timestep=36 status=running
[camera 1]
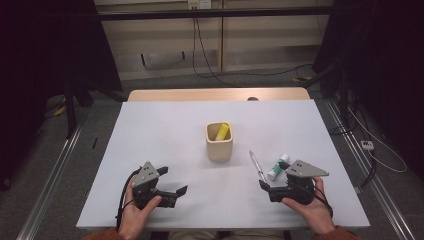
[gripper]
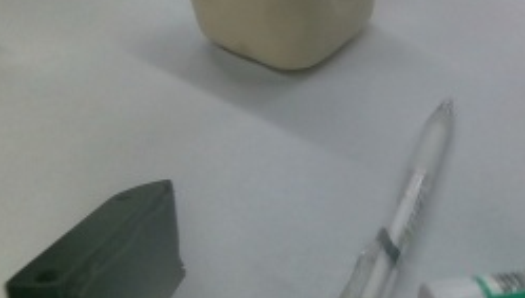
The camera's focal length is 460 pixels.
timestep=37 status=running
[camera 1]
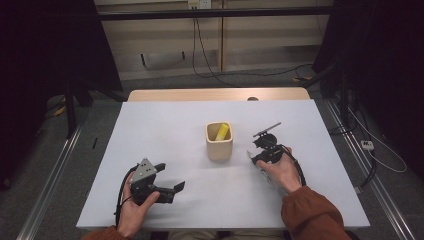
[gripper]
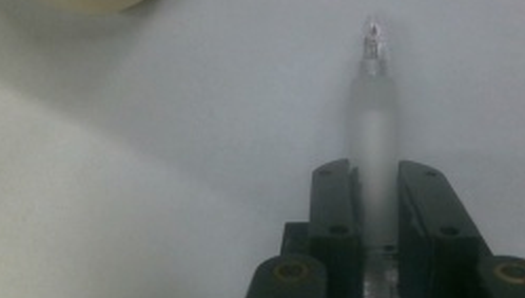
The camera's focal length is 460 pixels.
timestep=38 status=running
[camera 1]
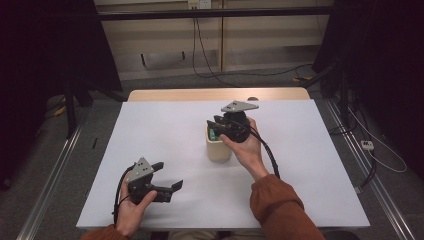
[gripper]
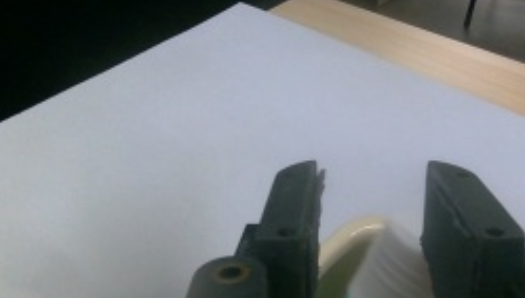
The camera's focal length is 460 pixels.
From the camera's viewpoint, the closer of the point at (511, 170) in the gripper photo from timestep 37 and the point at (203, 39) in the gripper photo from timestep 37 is the point at (511, 170) in the gripper photo from timestep 37.
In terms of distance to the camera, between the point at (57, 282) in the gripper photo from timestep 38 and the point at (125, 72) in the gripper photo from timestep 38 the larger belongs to the point at (125, 72) in the gripper photo from timestep 38.
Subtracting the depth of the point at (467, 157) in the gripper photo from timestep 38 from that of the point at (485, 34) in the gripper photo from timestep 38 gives 133.4 centimeters.
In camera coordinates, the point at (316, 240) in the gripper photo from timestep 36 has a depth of 16.5 centimeters.
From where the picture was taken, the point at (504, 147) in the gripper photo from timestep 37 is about 10.3 centimeters away.
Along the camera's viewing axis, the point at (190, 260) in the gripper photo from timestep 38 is 27.5 centimeters out.
